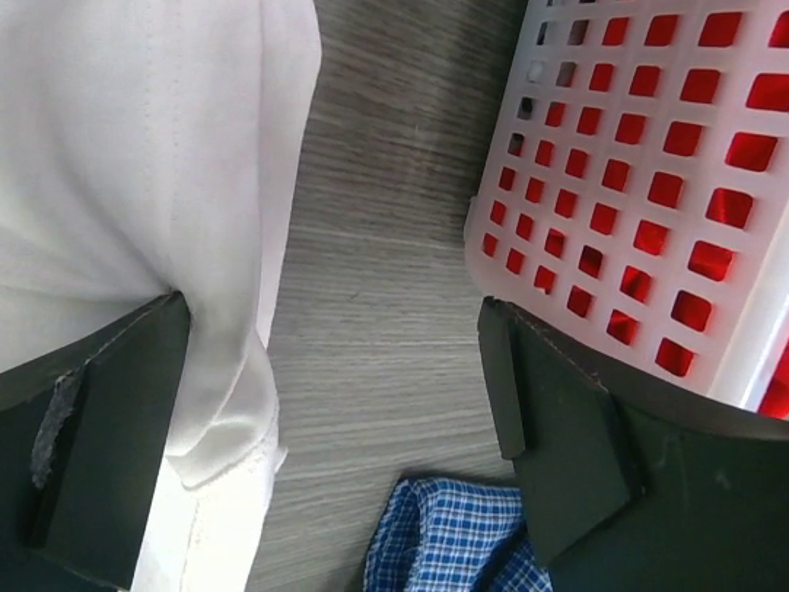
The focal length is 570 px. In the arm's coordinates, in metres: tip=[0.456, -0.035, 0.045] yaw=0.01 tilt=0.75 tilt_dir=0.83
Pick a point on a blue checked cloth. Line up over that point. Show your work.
Blue checked cloth: at (442, 527)
Going straight down, the gripper lands at: (289, 275)
Offset right in the picture ≈ 0.063 m
Offset up in the picture ≈ -0.126 m
Picture right, in the arm's axes = (cos(yaw), sin(yaw)) = (cos(0.01), sin(0.01)) = (1.000, 0.010)
Picture up, in the arm's axes = (-sin(yaw), cos(yaw)) = (-0.010, 1.000)
Move = offset right · picture right + offset up · picture up = 0.063 · (1.000, 0.010) + (-0.126) · (-0.010, 1.000) = (0.064, -0.125) m
New position = tip + move = (0.456, -0.035) + (0.064, -0.125) = (0.520, -0.160) m
Length of the move = √(0.064² + (-0.125)²) = 0.140 m
Lined up before moving (within 0.02 m)? 0.140 ≥ 0.02, so no
